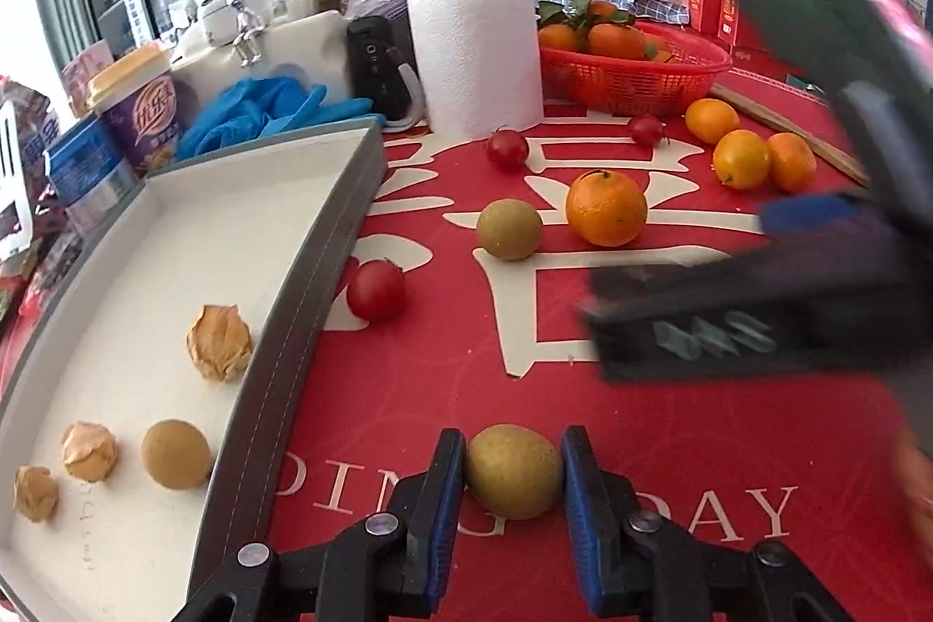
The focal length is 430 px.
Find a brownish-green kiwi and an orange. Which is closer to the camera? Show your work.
Brownish-green kiwi: at (515, 471), depth ≈ 10.3 cm
Orange: at (606, 208), depth ≈ 16.5 cm
Comparison: 10.3 < 16.5
Answer: brownish-green kiwi
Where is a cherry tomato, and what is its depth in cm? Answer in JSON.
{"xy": [376, 291], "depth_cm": 15.5}
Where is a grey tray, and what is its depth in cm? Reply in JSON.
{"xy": [298, 305], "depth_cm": 14.4}
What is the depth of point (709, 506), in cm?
11.4
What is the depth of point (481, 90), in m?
0.234
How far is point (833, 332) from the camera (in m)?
0.064
